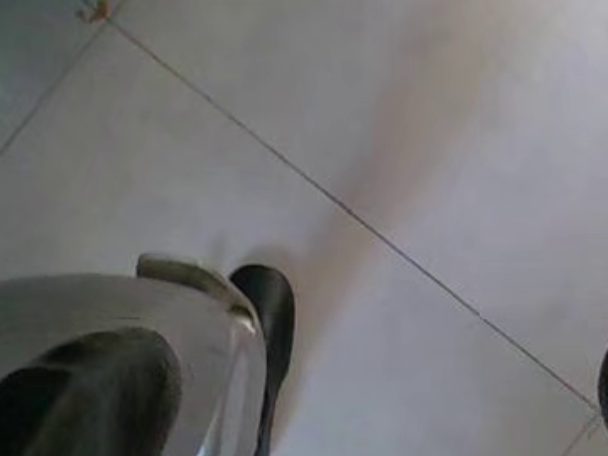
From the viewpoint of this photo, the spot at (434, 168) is 23.4 inches away.
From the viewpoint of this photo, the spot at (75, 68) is 24.7 inches away.
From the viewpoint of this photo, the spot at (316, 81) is 23.8 inches away.
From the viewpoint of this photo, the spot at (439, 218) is 23.4 inches away.
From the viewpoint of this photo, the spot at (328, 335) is 23.6 inches away.
